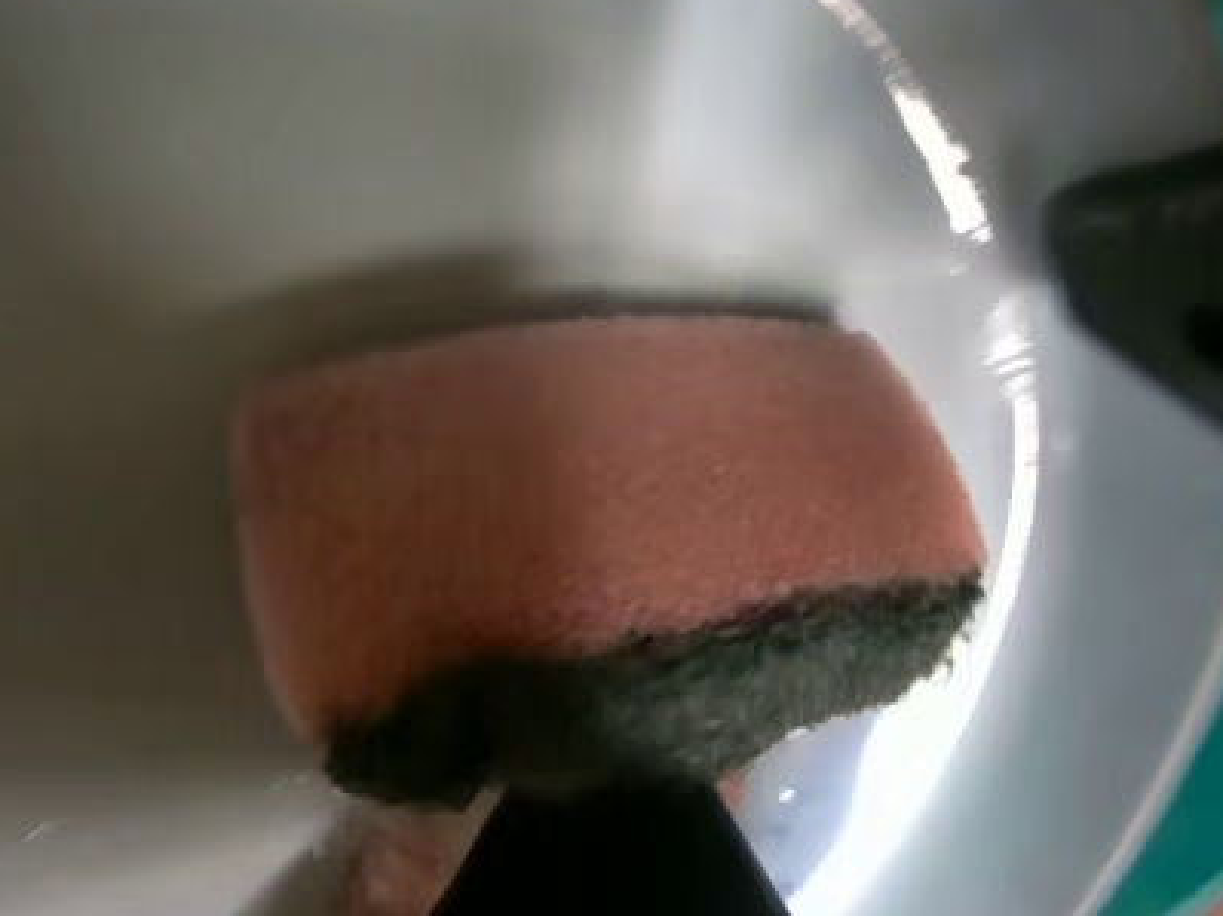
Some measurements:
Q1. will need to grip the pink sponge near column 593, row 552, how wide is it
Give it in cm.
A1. roughly 3.5 centimetres

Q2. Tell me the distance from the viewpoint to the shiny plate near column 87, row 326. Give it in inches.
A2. roughly 2.6 inches

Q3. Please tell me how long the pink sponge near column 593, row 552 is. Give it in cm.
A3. roughly 5.6 centimetres

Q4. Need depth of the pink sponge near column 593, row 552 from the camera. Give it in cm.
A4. roughly 7.0 centimetres

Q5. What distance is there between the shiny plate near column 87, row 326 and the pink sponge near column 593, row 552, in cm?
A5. roughly 3.8 centimetres

